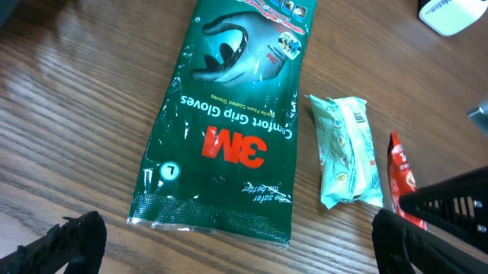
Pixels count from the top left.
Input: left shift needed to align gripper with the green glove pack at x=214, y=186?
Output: Yep
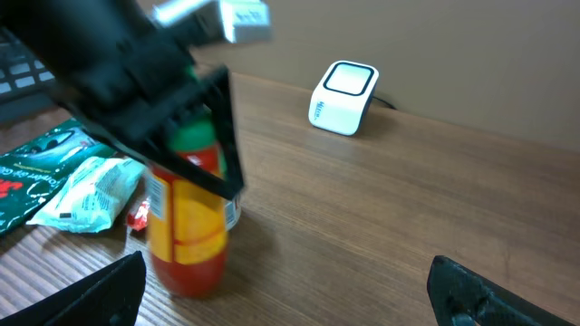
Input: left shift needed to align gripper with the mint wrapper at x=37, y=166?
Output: Yep
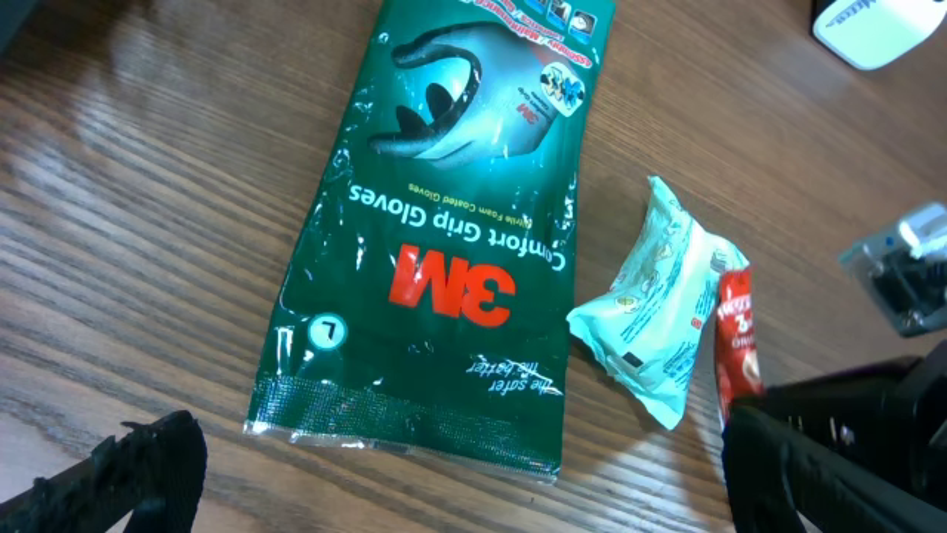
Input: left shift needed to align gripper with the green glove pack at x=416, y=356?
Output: Yep
